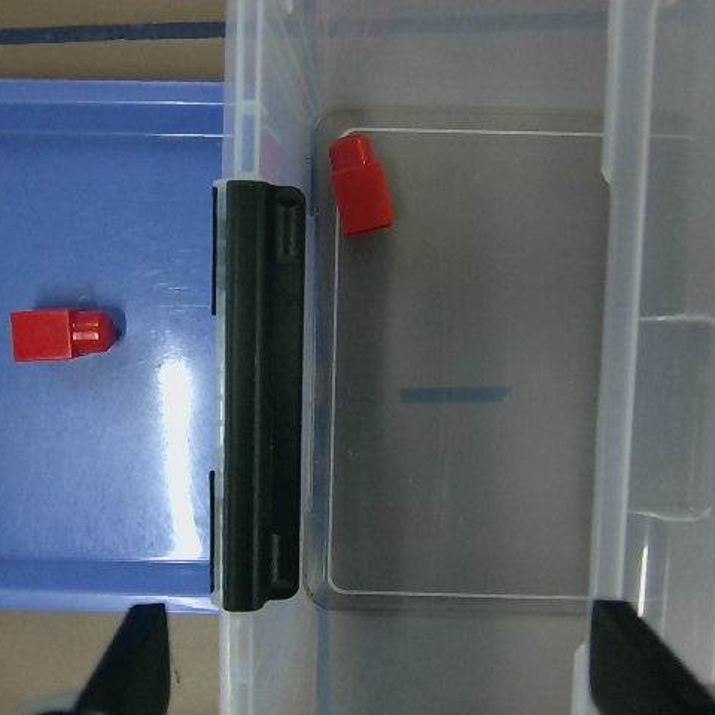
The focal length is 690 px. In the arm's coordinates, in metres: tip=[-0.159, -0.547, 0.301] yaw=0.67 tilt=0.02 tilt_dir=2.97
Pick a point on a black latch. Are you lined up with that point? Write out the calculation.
Black latch: pixel (264, 230)
Going straight down, the gripper lands at: (356, 407)
Error right in the picture ~ -0.040 m
Error up in the picture ~ 0.101 m
Picture right, in the arm's axes = (cos(yaw), sin(yaw)) = (cos(0.67), sin(0.67)) = (0.784, 0.621)
Picture up, in the arm's axes = (-sin(yaw), cos(yaw)) = (-0.621, 0.784)
Move = error right * picture right + error up * picture up = -0.040 * (0.784, 0.621) + 0.101 * (-0.621, 0.784) = (-0.094, 0.054) m
New position = tip + move = (-0.159, -0.547) + (-0.094, 0.054) = (-0.253, -0.493) m
Distance to move = sqrt((-0.094)**2 + 0.054**2) = 0.108 m
Lined up (within 0.02 m)? 0.108 >= 0.02, so no
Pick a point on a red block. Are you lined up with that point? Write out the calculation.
Red block: pixel (63, 334)
Going straight down, the gripper lands at: (356, 407)
Error right in the picture ~ -0.180 m
Error up in the picture ~ 0.052 m
Picture right, in the arm's axes = (cos(yaw), sin(yaw)) = (cos(0.67), sin(0.67)) = (0.784, 0.621)
Picture up, in the arm's axes = (-sin(yaw), cos(yaw)) = (-0.621, 0.784)
Move = error right * picture right + error up * picture up = -0.180 * (0.784, 0.621) + 0.052 * (-0.621, 0.784) = (-0.173, -0.071) m
New position = tip + move = (-0.159, -0.547) + (-0.173, -0.071) = (-0.332, -0.618) m
Distance to move = sqrt((-0.173)**2 + (-0.071)**2) = 0.187 m
Lined up (within 0.02 m)? 0.187 >= 0.02, so no
